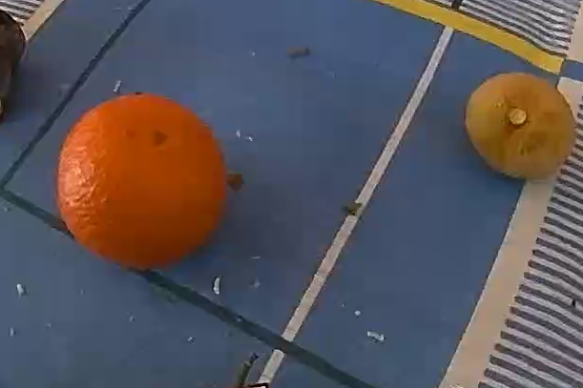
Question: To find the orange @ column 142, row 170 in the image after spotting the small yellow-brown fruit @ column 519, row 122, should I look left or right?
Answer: left

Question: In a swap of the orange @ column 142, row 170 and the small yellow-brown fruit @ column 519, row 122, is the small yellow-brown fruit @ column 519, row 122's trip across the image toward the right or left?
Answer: left

